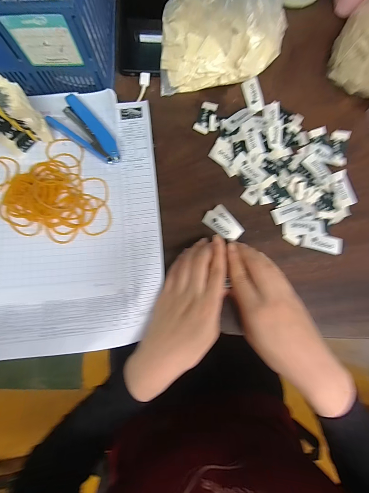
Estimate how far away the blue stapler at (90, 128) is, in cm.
29.2
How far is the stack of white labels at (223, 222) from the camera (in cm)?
30.9
